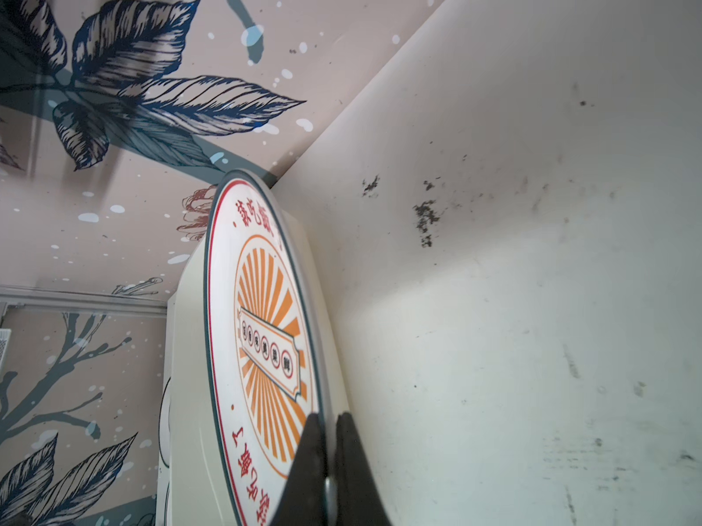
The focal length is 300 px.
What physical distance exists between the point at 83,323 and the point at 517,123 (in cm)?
102.0

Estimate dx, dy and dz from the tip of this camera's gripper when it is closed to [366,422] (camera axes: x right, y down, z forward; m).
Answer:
(0.023, 0.107, 0.219)

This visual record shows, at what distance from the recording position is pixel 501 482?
0.232 m

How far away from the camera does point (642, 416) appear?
0.628 feet

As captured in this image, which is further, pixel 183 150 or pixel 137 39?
pixel 183 150

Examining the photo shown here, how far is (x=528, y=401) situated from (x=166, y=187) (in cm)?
58.8

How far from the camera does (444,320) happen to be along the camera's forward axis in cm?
28.0

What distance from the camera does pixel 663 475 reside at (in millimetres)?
183

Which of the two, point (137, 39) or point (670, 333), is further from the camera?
point (137, 39)

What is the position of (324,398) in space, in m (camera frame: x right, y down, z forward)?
(-0.008, 0.038, 0.089)

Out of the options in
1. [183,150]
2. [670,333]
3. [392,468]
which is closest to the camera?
[670,333]

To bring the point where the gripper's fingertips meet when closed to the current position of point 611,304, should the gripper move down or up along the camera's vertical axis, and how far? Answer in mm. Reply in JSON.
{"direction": "up", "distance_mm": 24}

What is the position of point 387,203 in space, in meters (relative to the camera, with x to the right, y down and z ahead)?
(0.041, -0.065, 0.346)

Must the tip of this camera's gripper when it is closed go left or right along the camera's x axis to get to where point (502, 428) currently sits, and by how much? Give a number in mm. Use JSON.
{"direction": "right", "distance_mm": 123}

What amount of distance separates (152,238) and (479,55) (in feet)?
2.173

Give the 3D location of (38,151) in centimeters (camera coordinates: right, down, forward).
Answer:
(-46.2, -15.5, 40.0)

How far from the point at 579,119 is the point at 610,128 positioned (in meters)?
0.021

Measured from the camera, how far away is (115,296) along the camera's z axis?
0.793m

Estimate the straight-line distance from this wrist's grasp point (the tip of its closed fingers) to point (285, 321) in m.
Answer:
0.057

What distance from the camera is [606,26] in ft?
0.767

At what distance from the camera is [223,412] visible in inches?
7.88

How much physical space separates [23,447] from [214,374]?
0.779 m

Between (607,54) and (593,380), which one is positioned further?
(607,54)

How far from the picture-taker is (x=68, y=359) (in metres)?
0.695

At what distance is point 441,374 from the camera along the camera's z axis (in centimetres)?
27.4

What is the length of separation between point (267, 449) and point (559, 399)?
0.198m

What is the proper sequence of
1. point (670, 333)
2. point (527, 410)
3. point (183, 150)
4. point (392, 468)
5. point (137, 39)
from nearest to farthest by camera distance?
point (670, 333), point (527, 410), point (392, 468), point (137, 39), point (183, 150)
